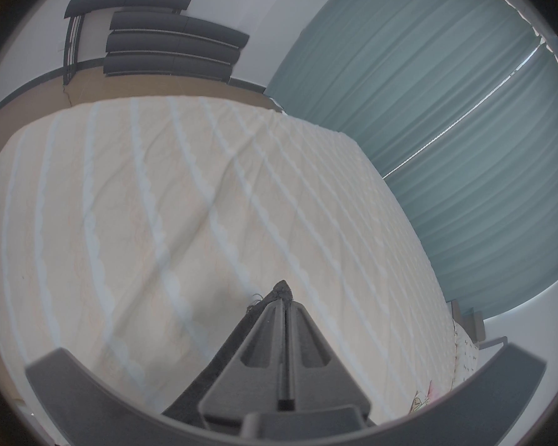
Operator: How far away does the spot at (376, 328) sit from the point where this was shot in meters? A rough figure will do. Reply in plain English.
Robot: That's 0.27 m.
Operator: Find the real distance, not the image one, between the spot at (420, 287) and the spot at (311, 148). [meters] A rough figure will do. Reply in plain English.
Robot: It's about 0.69 m.
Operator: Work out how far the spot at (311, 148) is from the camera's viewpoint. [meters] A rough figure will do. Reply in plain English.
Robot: Roughly 0.48 m from the viewpoint.
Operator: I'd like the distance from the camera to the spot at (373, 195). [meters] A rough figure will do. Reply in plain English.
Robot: That's 0.60 m.
